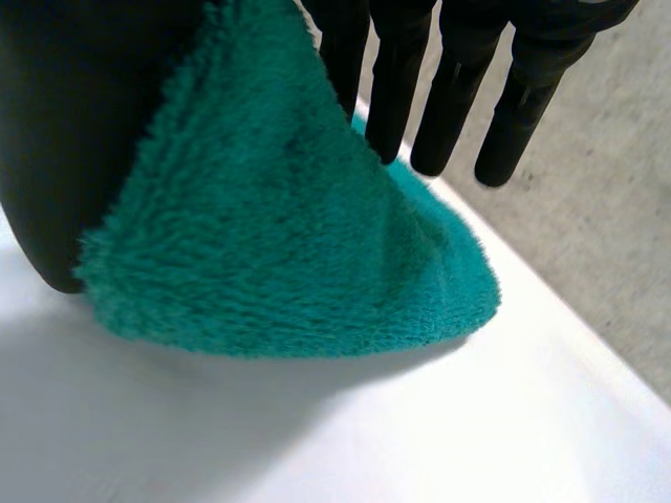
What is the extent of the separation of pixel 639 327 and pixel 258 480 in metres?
0.52

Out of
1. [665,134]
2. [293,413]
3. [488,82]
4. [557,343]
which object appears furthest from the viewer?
[488,82]

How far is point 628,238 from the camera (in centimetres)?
46.4

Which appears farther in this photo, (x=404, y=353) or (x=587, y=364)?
(x=587, y=364)

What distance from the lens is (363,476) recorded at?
11.7 cm

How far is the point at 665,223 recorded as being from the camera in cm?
44.6

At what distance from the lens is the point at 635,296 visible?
1.528 ft

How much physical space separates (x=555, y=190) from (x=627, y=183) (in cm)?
7.2

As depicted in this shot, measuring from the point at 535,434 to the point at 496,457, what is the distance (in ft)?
0.16

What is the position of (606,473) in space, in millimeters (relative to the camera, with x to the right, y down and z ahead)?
(146, 120, 218)

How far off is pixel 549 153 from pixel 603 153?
55 mm

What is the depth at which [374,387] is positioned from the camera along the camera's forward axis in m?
0.15

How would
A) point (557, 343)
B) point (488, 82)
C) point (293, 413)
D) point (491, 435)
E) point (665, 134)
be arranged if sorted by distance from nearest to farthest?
point (293, 413), point (491, 435), point (557, 343), point (665, 134), point (488, 82)

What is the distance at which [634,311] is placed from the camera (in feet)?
1.53

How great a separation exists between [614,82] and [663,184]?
0.411 ft

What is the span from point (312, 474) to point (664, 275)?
506 mm

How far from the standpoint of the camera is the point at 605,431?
263 mm

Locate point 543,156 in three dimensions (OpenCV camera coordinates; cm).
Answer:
(25.8, -11.2, 50.0)

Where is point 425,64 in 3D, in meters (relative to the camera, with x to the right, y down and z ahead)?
(0.127, -0.252, 0.563)

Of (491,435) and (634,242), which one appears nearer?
(491,435)

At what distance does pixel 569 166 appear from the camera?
1.597 feet

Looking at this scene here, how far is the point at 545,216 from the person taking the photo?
0.51 m

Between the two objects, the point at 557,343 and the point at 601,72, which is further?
the point at 601,72
